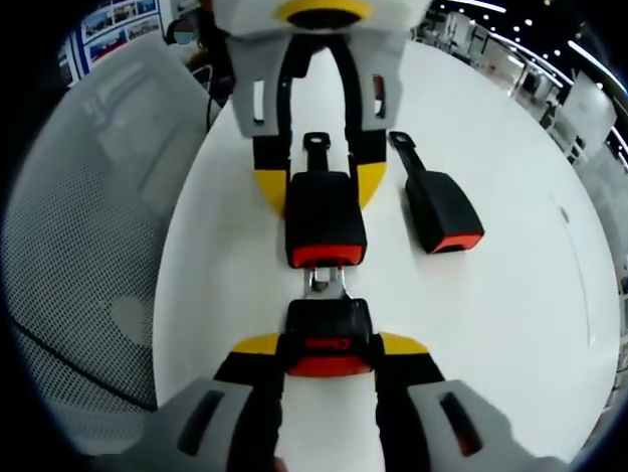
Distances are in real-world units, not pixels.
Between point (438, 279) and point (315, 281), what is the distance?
9.4cm

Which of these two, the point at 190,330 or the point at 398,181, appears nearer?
the point at 190,330

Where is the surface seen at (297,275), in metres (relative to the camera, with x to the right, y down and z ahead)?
(-0.011, 0.027, 0.143)

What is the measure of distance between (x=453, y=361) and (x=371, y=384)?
6.5 centimetres

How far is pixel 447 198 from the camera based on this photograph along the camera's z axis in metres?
0.14

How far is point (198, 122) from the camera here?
24.0cm

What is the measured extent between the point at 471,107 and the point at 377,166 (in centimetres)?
43.8

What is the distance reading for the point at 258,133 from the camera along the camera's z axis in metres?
0.11

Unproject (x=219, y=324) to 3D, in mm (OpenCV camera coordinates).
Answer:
(-65, 60, 126)

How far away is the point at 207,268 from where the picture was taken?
0.15 metres

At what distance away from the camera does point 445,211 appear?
135 millimetres

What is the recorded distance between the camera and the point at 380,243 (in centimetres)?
15.5

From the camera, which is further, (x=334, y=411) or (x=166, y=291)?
(x=166, y=291)

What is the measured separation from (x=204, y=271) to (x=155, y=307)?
5.6cm

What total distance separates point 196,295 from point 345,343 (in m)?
0.11

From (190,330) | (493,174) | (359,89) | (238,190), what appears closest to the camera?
(359,89)

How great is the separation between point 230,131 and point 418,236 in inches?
9.40

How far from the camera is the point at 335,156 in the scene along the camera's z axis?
0.20 metres

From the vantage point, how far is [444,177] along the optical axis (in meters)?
0.16

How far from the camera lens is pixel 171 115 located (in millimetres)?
198

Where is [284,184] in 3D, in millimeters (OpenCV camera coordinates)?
(-19, -34, 137)

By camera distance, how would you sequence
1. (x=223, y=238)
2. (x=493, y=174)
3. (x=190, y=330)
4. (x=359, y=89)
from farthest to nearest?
(x=493, y=174), (x=223, y=238), (x=190, y=330), (x=359, y=89)

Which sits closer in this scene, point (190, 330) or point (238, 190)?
point (190, 330)
